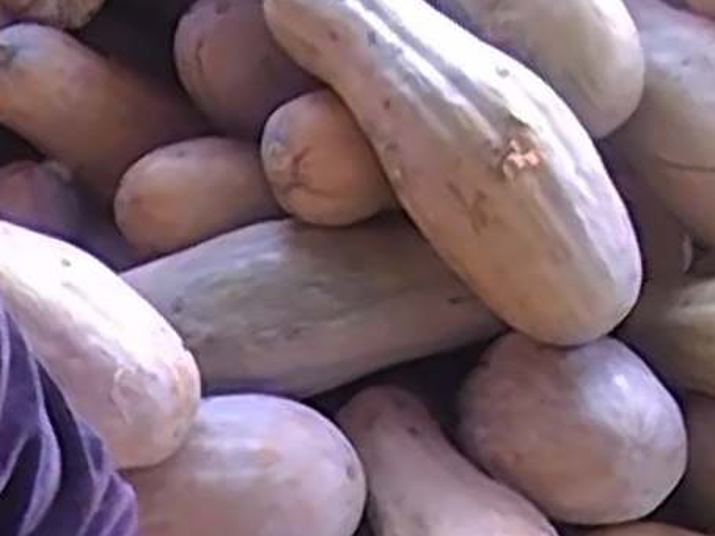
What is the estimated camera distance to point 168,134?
42.05 inches

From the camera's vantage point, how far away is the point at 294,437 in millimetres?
856

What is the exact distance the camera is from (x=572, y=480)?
0.843 metres

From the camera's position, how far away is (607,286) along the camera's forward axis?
0.841 metres

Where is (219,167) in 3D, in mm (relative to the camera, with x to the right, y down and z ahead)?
(-114, -83, 1022)

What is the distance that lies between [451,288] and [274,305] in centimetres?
13.8

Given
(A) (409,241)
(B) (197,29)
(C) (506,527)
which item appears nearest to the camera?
(C) (506,527)

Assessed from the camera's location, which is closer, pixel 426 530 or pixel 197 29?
pixel 426 530

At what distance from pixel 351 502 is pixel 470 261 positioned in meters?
0.190

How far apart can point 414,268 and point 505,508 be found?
0.199 metres

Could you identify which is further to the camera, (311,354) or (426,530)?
(311,354)

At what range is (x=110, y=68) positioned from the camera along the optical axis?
3.470 feet

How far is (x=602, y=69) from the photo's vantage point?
89.4 cm

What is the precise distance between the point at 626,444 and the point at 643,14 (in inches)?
14.67

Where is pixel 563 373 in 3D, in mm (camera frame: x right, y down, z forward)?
(144, 74, 851)

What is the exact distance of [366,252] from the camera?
967mm

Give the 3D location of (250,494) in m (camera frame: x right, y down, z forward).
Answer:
(-0.073, 0.155, 0.837)

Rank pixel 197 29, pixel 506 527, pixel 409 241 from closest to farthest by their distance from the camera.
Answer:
1. pixel 506 527
2. pixel 409 241
3. pixel 197 29

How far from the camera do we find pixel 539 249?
0.820 m

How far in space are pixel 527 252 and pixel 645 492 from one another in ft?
0.587

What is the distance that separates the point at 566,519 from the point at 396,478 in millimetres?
127

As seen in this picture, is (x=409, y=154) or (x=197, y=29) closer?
(x=409, y=154)

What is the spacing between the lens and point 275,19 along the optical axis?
94.4cm
